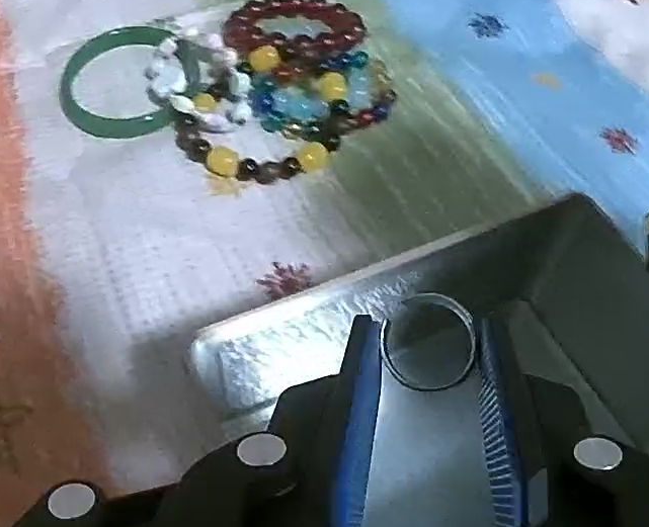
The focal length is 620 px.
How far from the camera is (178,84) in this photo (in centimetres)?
29.1

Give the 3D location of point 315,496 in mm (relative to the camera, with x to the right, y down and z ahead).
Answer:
(-2, 31, 80)

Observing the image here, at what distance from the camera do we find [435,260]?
18.7cm

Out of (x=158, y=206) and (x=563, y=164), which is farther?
(x=563, y=164)

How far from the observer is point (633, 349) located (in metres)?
0.194

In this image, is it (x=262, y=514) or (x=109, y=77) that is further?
(x=109, y=77)

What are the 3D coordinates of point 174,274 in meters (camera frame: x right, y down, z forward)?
(-0.060, 0.005, 0.245)

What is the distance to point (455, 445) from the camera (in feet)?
0.709

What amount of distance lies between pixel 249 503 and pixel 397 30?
31.9cm

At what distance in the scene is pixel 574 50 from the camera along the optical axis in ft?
1.163

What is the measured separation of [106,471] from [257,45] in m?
0.224

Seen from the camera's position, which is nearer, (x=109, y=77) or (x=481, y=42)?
(x=109, y=77)

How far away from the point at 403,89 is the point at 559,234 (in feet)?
0.470

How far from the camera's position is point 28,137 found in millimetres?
273

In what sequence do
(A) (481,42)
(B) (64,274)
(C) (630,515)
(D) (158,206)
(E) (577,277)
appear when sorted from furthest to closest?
(A) (481,42) → (D) (158,206) → (B) (64,274) → (E) (577,277) → (C) (630,515)

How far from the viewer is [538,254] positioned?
0.214 metres

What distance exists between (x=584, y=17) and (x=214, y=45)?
0.250m

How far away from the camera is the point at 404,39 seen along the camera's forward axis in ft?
1.120

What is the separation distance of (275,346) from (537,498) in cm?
10.6

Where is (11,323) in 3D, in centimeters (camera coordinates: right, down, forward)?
(-12.3, 2.6, 22.1)

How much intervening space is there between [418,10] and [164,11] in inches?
6.12

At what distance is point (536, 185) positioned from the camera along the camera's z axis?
0.290 m

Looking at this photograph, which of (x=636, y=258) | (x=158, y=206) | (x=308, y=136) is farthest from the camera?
(x=308, y=136)
